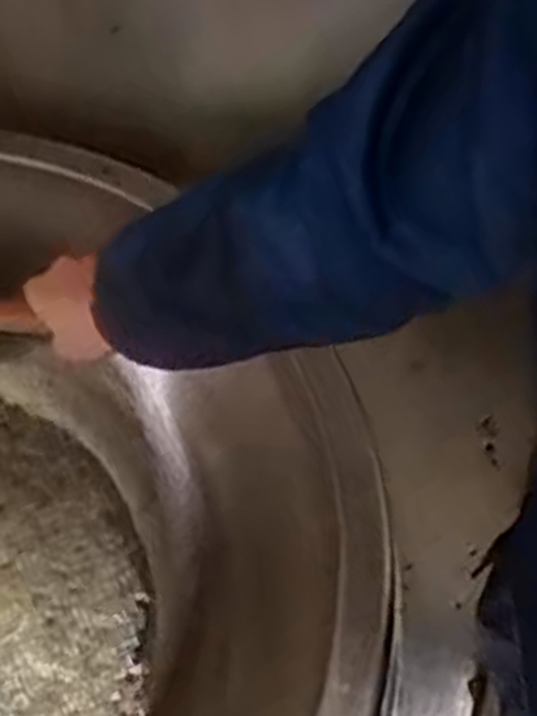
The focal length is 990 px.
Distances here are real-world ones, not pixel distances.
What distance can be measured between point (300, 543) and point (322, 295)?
245 millimetres

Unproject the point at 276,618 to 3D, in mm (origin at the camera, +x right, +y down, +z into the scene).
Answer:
(6, 184, 703)

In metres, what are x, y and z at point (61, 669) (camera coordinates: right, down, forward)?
(-0.164, 0.247, 0.781)

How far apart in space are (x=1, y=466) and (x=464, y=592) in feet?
1.445

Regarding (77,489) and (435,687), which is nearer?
(435,687)

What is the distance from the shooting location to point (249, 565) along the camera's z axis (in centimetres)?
72.8

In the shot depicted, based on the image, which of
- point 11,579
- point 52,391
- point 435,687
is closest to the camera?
point 435,687

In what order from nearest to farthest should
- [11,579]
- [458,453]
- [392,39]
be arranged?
[392,39] < [458,453] < [11,579]

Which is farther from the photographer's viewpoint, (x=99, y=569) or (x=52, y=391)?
(x=52, y=391)

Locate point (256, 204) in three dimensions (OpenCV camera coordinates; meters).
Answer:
(-0.007, -0.079, 0.512)

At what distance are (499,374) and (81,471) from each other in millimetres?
380

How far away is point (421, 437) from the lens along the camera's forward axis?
765 mm

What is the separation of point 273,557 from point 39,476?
275 mm

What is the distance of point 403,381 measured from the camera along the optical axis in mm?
781

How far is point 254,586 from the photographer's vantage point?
0.720 metres

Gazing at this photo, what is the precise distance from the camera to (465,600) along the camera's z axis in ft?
2.234

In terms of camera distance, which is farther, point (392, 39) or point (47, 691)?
point (47, 691)

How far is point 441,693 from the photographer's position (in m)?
0.651

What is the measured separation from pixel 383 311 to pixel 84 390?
0.453 m

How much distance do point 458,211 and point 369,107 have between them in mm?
64

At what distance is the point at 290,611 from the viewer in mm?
699

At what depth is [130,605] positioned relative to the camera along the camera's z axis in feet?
2.671

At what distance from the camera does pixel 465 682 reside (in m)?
0.636
